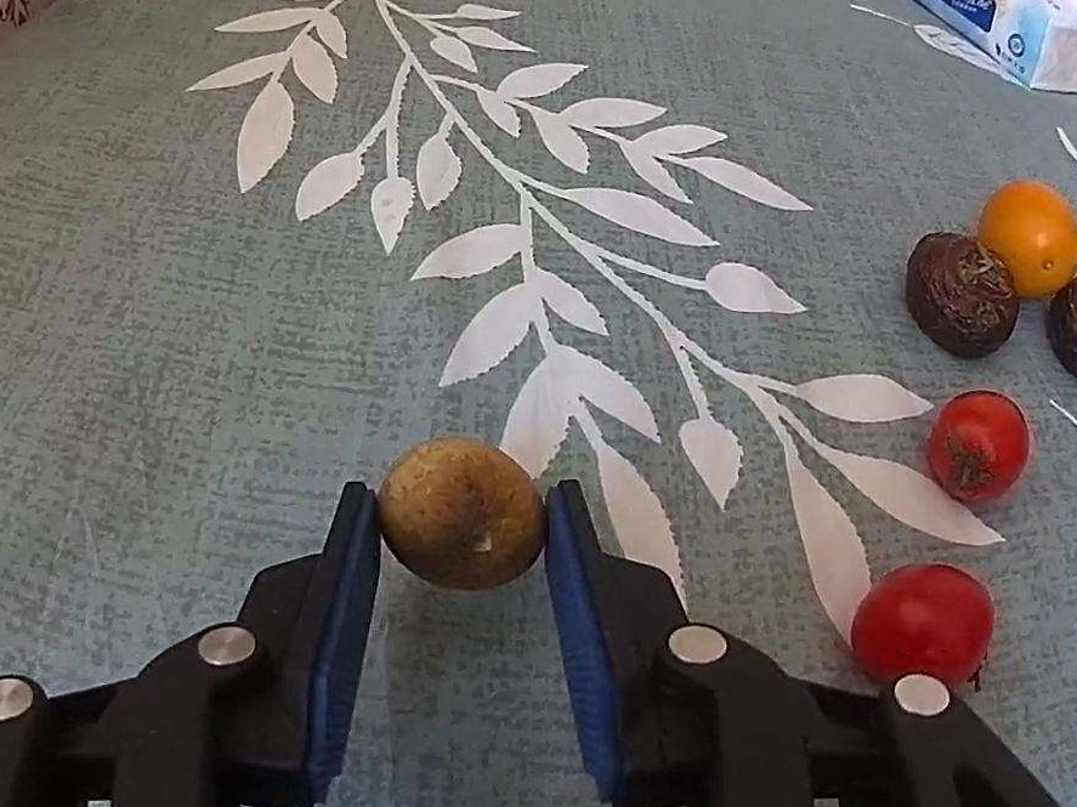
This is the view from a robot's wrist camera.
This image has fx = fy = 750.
If a pointer landed on the orange at pixel (1031, 232) when it was meant for the brown round fruit at pixel (458, 506), which direction would correct it, right or left?
A: right B: left
Answer: B
Suppose the orange at pixel (1031, 232) stays put and the brown round fruit at pixel (458, 506) is blown toward it. Would the brown round fruit at pixel (458, 506) drift to the right in the photo?
A: no B: yes
Answer: B
In image coordinates where y increases downward, which object has the bigger y value: the brown round fruit at pixel (458, 506) or the orange at pixel (1031, 232)?
A: the brown round fruit B: the orange
Answer: A
Suppose two copies of the tissue box at pixel (1004, 7) slid sideways at the same speed in opposite directions. Which way, right or left, is the one that exits the photo first going?
A: right B: left
Answer: A
Suppose the orange at pixel (1031, 232) and the brown round fruit at pixel (458, 506) were shifted, keeping their distances from the camera, so it looked straight through both. Which would be in front, the brown round fruit at pixel (458, 506) or the orange at pixel (1031, 232)?
A: the orange B: the brown round fruit
Answer: B
